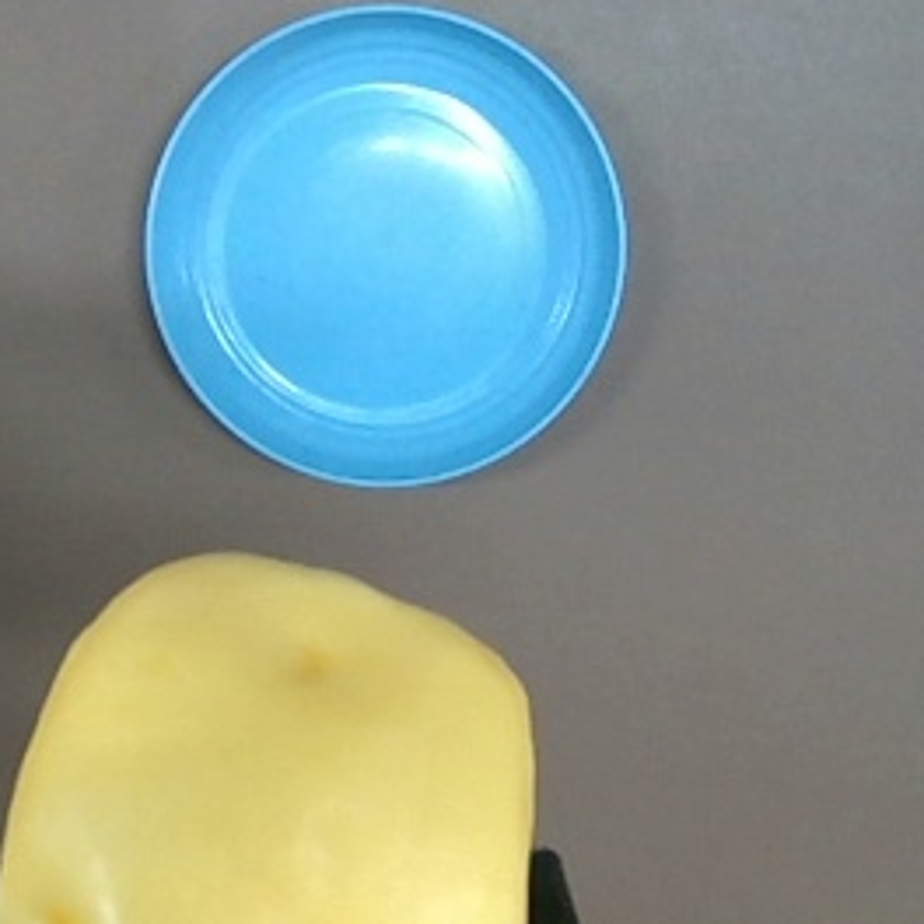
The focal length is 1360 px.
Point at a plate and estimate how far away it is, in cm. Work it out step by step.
Pixel: (386, 208)
Edge pixels: (148, 246), (624, 246)
Apparent size = 624 - 148 = 476 px
Physical size ≈ 19.6 cm
Distance from the camera = focal length * physical size / apparent size = 1360 * 19.6 / 476 = 56.0 cm
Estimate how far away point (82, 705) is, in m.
0.131
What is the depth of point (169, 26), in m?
0.562
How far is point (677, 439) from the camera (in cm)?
59.0
